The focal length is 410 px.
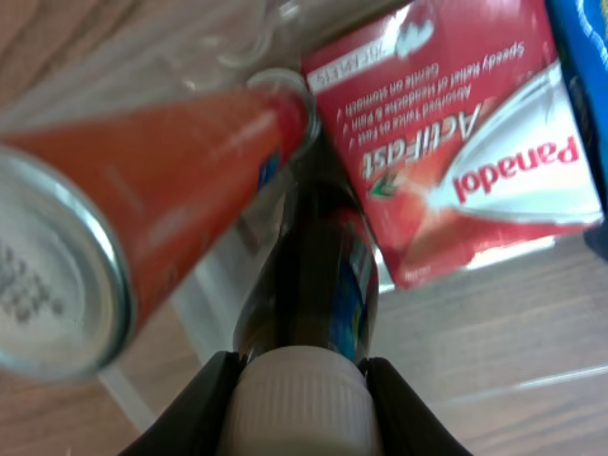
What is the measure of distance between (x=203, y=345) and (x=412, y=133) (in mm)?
159

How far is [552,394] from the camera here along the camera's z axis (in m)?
0.206

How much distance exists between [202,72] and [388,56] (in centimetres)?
8.0

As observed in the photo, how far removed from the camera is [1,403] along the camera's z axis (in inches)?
10.52

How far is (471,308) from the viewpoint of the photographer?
0.633 feet

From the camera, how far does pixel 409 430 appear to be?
6.2cm

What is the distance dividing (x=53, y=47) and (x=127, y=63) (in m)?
0.033

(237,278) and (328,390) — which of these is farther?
(237,278)

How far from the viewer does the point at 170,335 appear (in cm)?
22.4

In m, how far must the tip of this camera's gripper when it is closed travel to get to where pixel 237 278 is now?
0.113

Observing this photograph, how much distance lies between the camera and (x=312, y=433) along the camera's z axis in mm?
62

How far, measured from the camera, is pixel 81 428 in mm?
266

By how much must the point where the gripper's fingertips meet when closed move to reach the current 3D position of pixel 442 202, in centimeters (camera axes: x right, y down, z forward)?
(4.8, -4.3, 4.1)

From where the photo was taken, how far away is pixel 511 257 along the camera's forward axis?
0.593ft

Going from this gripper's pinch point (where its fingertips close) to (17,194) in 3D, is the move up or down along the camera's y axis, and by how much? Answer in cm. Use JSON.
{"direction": "up", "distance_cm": 3.8}

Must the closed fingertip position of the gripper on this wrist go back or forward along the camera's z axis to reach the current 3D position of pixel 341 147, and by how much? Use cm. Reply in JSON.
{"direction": "forward", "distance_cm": 4.1}

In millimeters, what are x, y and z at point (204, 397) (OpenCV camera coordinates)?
(-17, 29, 71)

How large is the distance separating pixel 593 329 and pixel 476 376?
5.7 centimetres

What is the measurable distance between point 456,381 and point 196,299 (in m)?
0.140

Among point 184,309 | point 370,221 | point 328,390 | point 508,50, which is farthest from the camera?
point 184,309

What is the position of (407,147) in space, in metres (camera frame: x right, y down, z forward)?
(0.033, -0.026, 0.132)

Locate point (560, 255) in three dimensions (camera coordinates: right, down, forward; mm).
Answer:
(110, 12, 177)

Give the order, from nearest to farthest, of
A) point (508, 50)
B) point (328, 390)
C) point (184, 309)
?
point (328, 390) → point (508, 50) → point (184, 309)

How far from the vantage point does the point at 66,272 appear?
0.155 feet

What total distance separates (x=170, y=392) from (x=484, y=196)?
20.5 centimetres

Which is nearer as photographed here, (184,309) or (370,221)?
(370,221)

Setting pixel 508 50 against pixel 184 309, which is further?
pixel 184 309
